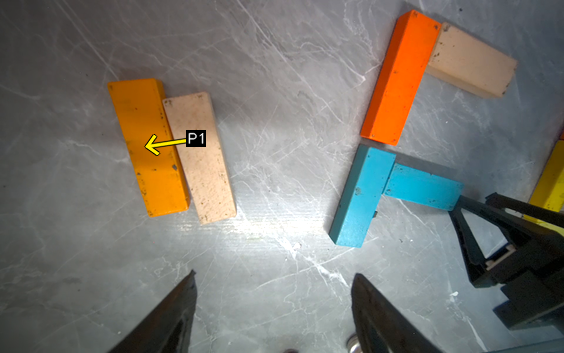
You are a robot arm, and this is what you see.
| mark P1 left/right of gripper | Left. |
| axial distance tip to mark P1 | 2.5 inches. |
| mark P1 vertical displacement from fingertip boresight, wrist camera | Up 1.7 inches. |
